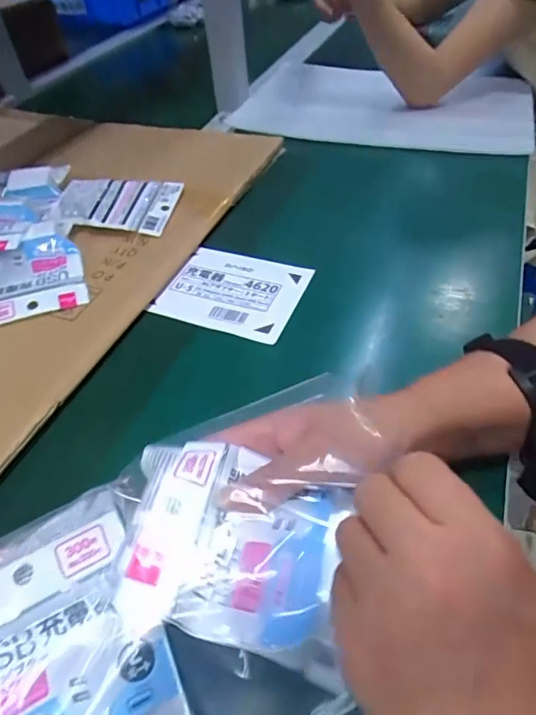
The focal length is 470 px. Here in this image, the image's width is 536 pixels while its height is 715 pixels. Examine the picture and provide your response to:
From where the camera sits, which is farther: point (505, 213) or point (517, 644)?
point (505, 213)

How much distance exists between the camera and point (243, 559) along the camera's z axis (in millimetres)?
225

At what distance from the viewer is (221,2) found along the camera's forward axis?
2.096ft

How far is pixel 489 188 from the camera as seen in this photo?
656mm

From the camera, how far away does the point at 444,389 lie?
0.28 meters

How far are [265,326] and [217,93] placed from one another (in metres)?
0.58

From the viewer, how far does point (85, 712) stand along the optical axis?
0.20 metres

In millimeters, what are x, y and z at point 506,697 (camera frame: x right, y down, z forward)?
(69, 99, 138)

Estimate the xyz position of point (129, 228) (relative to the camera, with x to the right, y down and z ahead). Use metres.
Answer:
(-0.144, -0.134, 0.491)

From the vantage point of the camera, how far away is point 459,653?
0.14 metres

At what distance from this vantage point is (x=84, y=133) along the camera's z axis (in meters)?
0.74

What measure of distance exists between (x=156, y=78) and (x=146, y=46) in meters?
0.09

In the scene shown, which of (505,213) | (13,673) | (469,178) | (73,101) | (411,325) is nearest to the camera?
(13,673)

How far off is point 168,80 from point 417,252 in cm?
104.4

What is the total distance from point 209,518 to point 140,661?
0.224ft

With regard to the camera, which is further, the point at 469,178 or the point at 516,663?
the point at 469,178

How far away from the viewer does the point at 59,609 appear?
22.5 centimetres

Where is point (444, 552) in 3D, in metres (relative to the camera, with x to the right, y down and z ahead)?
(0.057, 0.063, 0.152)

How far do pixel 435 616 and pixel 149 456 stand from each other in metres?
0.17

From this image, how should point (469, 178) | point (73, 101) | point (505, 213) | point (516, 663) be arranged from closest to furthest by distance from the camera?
1. point (516, 663)
2. point (469, 178)
3. point (505, 213)
4. point (73, 101)

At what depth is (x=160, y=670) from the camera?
21.6cm

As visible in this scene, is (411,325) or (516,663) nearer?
(516,663)

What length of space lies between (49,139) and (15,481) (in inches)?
21.73
